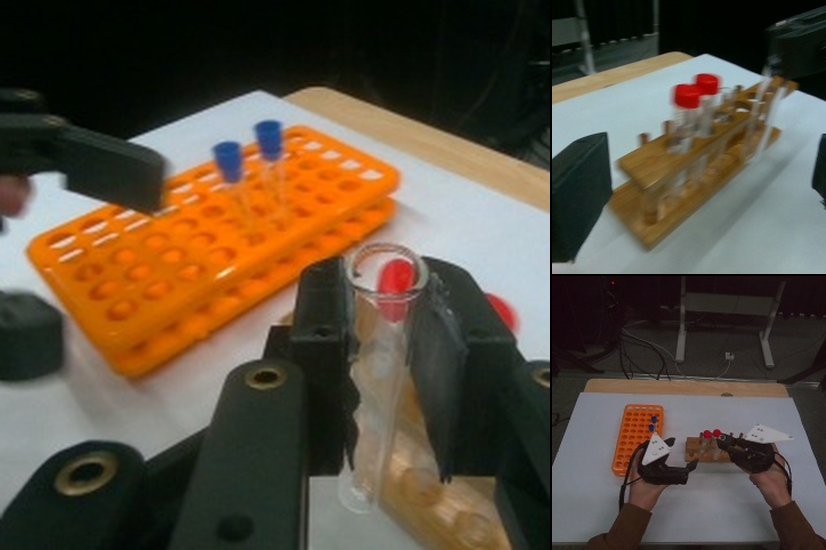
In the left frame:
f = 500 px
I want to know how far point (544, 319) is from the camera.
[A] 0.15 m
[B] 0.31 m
[B] 0.31 m

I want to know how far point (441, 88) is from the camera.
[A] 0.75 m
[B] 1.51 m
[B] 1.51 m

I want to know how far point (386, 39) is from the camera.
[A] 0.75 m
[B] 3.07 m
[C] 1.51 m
[C] 1.51 m

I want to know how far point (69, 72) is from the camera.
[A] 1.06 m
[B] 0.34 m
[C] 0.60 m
[A] 1.06 m

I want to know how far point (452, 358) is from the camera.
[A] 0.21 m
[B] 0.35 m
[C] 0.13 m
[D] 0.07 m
[D] 0.07 m

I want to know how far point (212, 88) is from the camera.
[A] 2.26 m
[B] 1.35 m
[B] 1.35 m

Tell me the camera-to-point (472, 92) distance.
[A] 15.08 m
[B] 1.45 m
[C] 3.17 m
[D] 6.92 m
[B] 1.45 m

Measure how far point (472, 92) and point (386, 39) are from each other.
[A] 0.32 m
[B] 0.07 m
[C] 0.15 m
[A] 0.32 m

